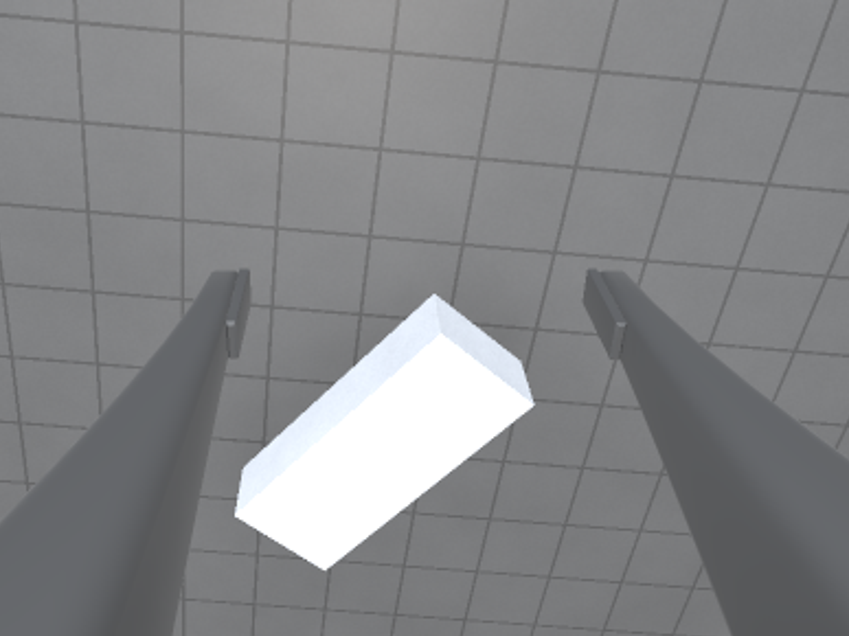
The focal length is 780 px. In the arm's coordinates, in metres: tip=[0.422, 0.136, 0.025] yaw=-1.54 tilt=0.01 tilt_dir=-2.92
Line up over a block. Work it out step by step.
Block: pixel (382, 435)
Going straight down, the gripper lands at: (403, 182)
Error right in the image: about -0.005 m
Error up in the image: about -0.056 m
Image right, in the arm's axes = (cos(yaw), sin(yaw)) = (cos(-1.54), sin(-1.54)) = (0.031, -1.000)
Image up, in the arm's axes = (-sin(yaw), cos(yaw)) = (1.000, 0.031)
Move = error right * image right + error up * image up = -0.005 * (0.031, -1.000) + (-0.056) * (1.000, 0.031) = (-0.056, 0.003) m
New position = tip + move = (0.422, 0.136) + (-0.056, 0.003) = (0.366, 0.139) m
Distance to move = sqrt((-0.056)^2 + 0.003^2) = 0.056 m
Already lined up (within 0.02 m)? 0.056 >= 0.02, so no
